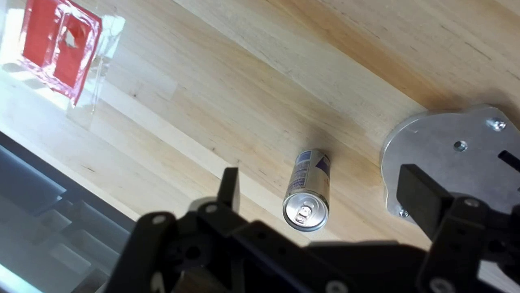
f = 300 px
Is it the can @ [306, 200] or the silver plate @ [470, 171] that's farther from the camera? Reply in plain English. Of the can @ [306, 200] and the silver plate @ [470, 171], the one farther from the camera is the silver plate.
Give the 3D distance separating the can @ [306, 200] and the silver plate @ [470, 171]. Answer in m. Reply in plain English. Taking depth into account, the can @ [306, 200] and the silver plate @ [470, 171] are 0.232 metres apart.
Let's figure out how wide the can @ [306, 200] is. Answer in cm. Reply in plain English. The can @ [306, 200] is roughly 4.9 centimetres across.
